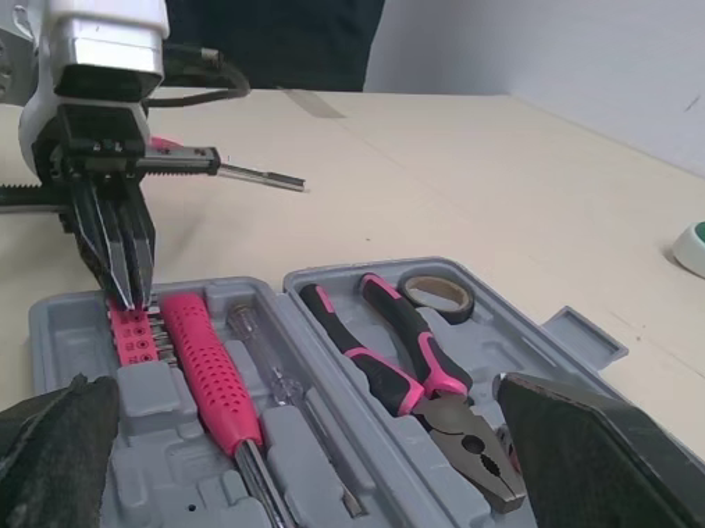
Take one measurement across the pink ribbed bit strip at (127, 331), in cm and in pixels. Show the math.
Physical size ≈ 1.7 cm
Edges: (113, 334), (150, 327)
Apparent size = √((150 - 113)² + (334 - 327)²) = 38 px
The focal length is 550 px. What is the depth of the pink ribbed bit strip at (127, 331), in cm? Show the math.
Depth = focal length · physical size / apparent size = 550 · 1.7 / 38 = 24.6 cm
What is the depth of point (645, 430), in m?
0.069
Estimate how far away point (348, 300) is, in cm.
31.0
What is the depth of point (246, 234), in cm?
38.1
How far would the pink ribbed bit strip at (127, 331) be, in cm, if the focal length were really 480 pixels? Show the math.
Depth = focal length · physical size / apparent size = 480 · 1.7 / 38 = 21.5 cm
